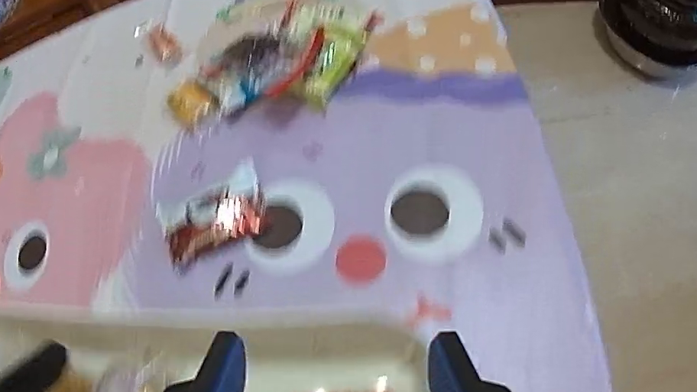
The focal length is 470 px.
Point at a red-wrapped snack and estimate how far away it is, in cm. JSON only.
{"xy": [225, 214], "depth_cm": 32.1}
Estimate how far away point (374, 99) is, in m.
0.35
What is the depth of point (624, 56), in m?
1.03
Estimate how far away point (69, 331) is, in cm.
26.9
